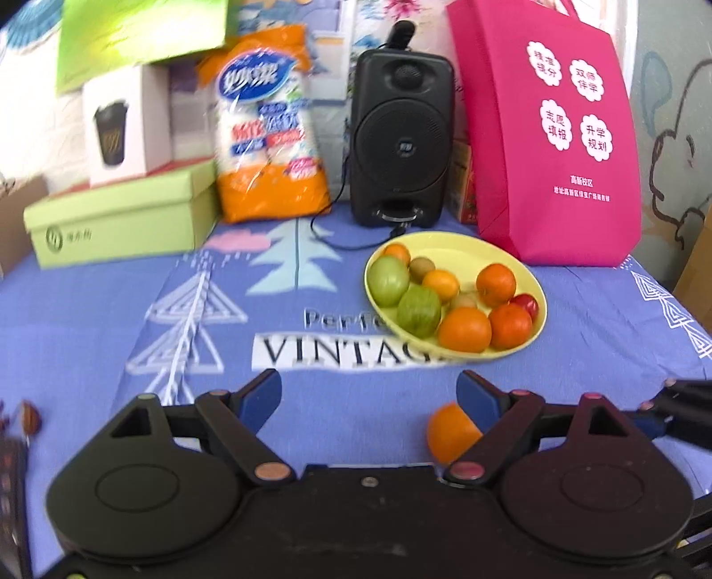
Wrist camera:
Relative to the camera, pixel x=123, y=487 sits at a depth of 4 cm.
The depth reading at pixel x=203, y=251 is 35 cm.
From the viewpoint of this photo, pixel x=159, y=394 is 20 cm away.
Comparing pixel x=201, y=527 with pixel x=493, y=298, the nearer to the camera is pixel x=201, y=527.
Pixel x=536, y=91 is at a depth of 33 cm.
